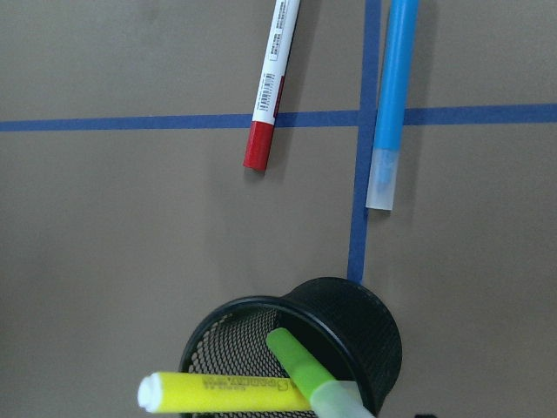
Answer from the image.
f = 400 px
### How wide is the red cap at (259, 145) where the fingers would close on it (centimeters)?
About 1.5 cm

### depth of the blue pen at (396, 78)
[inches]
About 9.1 in

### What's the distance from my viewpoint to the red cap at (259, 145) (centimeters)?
About 26.7 cm

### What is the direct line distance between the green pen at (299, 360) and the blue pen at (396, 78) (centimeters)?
About 16.2 cm

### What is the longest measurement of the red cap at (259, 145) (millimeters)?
About 31 mm

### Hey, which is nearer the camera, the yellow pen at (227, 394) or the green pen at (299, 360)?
The yellow pen

